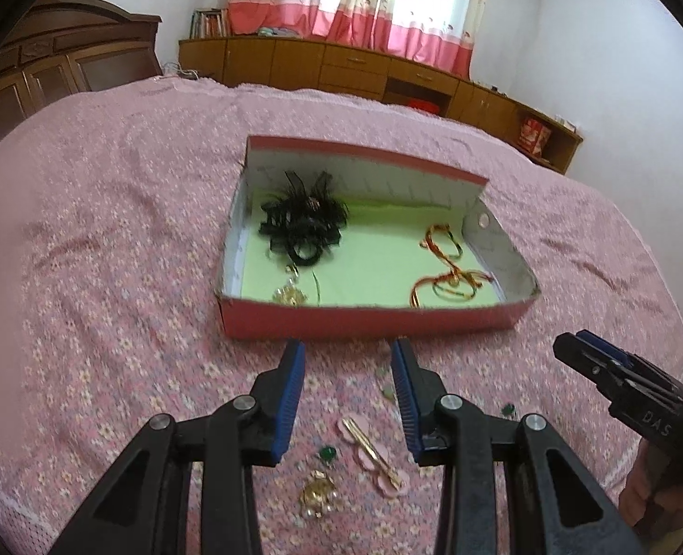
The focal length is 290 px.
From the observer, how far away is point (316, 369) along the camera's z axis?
0.190 meters

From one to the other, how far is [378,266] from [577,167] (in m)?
2.288

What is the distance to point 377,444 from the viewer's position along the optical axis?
156 millimetres

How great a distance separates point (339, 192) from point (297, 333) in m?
0.164

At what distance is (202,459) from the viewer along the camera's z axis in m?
0.063

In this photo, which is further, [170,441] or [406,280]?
[406,280]

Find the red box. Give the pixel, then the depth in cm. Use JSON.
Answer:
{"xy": [369, 319], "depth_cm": 18.3}

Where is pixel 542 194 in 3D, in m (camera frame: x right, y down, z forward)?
(0.434, -0.182, 0.493)

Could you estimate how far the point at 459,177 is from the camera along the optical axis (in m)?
0.290

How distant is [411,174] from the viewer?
286mm

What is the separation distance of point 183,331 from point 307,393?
0.099m

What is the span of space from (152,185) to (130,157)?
4.68 inches

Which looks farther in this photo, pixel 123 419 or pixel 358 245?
pixel 358 245

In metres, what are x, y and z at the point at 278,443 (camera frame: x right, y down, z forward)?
(-0.017, 0.045, 0.067)

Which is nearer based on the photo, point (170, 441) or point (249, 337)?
point (170, 441)

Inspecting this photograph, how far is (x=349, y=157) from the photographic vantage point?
26.5 centimetres

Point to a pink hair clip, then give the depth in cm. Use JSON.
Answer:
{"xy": [373, 453], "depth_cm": 14.9}

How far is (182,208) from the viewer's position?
256 millimetres

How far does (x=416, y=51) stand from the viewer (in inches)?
72.60

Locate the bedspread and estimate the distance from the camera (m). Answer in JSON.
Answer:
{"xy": [117, 307], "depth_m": 0.174}
